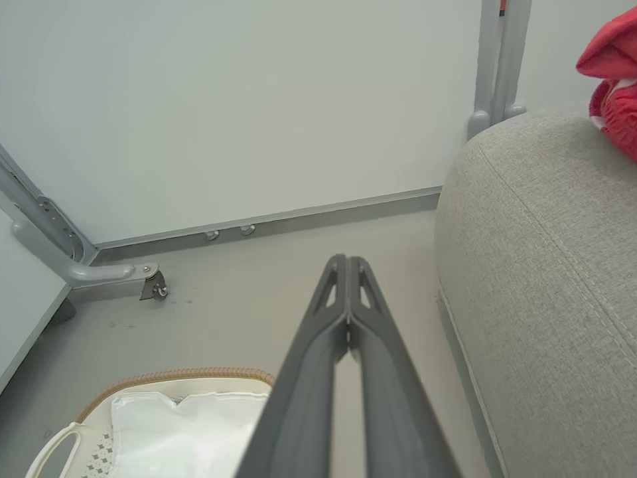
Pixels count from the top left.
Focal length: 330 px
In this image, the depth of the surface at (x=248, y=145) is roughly 66.9 cm.
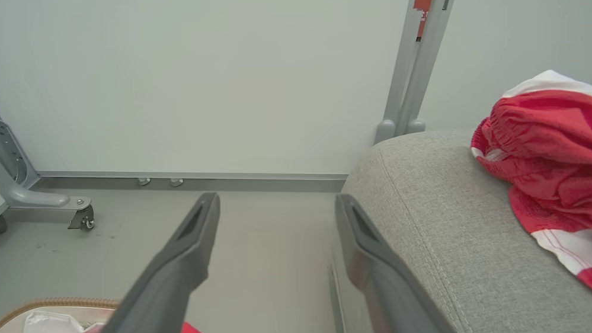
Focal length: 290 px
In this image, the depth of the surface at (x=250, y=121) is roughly 69.2 cm.
